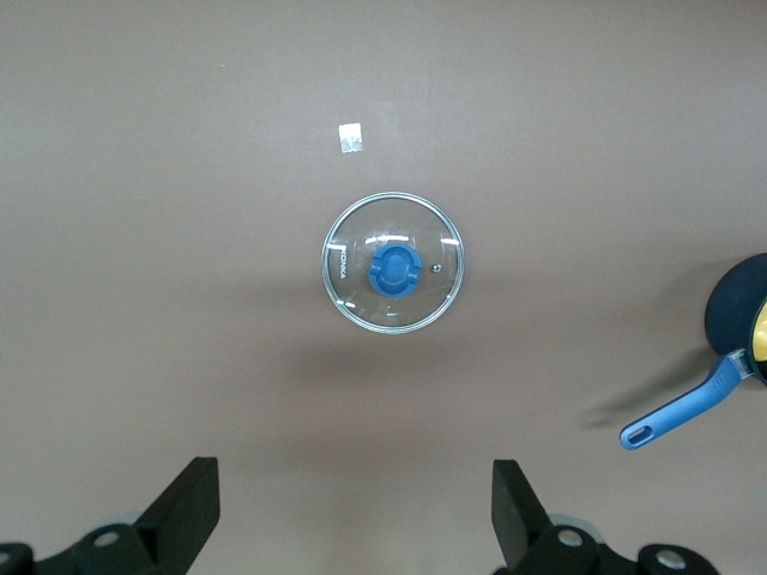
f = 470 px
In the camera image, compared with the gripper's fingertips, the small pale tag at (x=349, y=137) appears higher.
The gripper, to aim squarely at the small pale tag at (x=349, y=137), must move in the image up.
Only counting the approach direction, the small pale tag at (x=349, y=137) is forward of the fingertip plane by 0.38 meters.
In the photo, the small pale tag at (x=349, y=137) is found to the left of the gripper.
